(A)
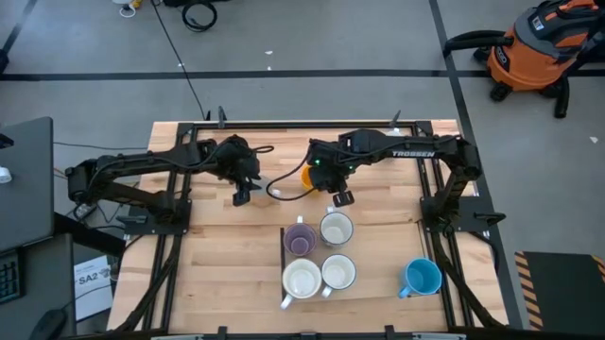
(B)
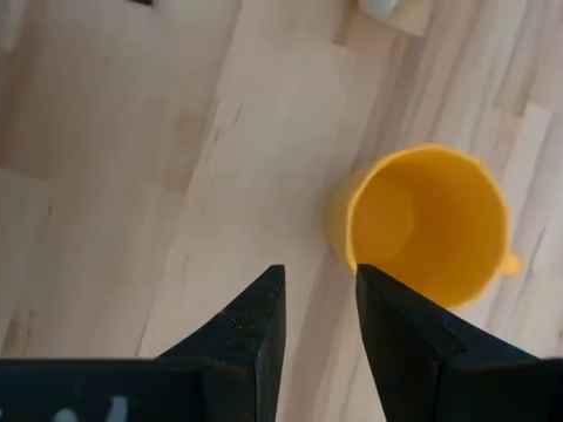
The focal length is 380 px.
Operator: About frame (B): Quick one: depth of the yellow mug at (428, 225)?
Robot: Around 27.0 centimeters
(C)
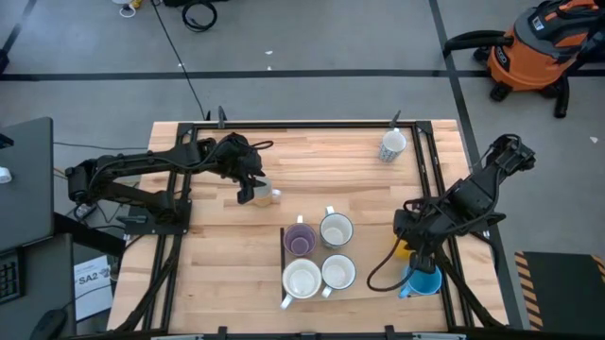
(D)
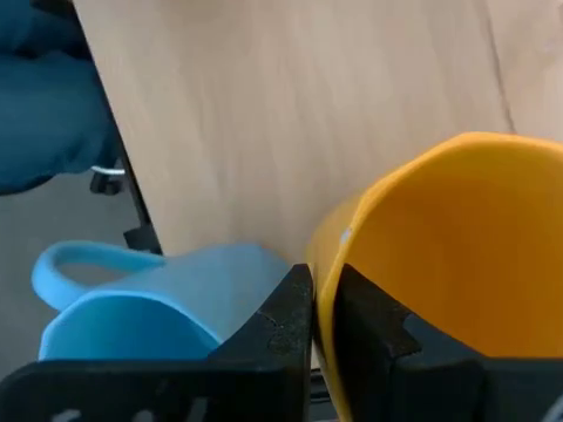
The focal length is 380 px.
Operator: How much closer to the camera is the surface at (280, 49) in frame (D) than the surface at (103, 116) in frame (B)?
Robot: 7.9 centimeters
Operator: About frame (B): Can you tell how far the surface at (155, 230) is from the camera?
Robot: Around 27.9 centimeters
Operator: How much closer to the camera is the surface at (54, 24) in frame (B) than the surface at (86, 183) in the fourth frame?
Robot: 93.8 centimeters
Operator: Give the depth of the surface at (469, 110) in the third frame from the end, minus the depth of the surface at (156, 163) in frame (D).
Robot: 7.2 centimeters
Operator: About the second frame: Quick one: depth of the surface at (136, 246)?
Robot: Around 27.9 centimeters
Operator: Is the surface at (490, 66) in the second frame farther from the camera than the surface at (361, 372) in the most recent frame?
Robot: Yes
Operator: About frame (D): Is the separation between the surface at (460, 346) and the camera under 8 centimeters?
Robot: Yes
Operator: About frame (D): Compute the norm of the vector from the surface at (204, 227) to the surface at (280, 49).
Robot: Around 10.5 centimeters
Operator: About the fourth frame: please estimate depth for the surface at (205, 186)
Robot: Around 21.6 centimeters
